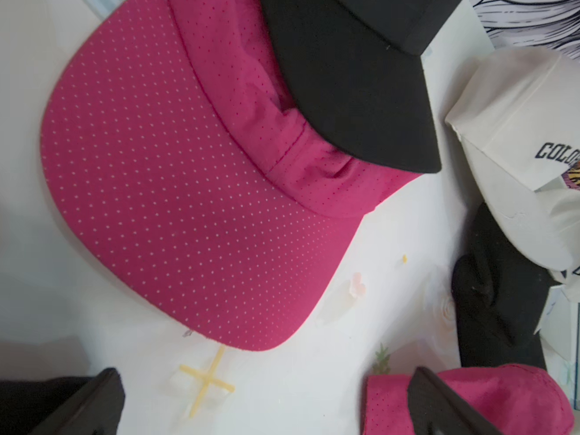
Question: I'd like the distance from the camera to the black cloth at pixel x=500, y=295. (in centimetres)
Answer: 25.9

